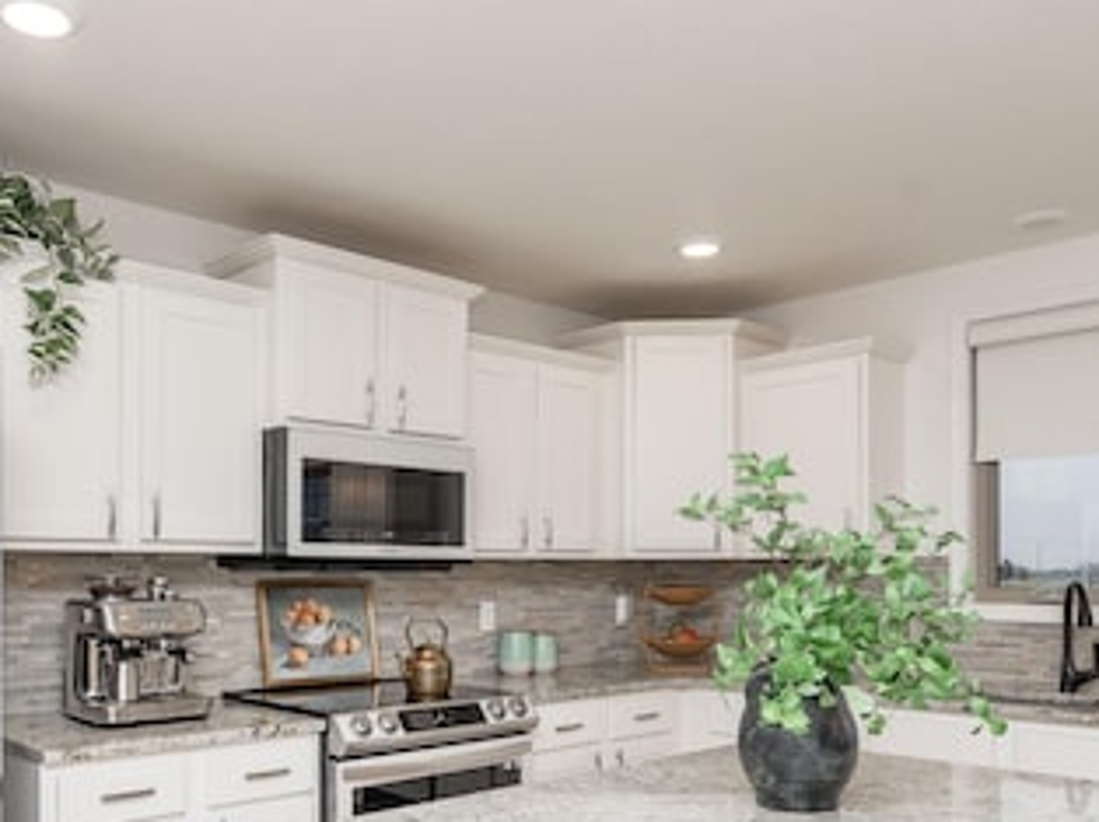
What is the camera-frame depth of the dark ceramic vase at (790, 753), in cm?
187.7
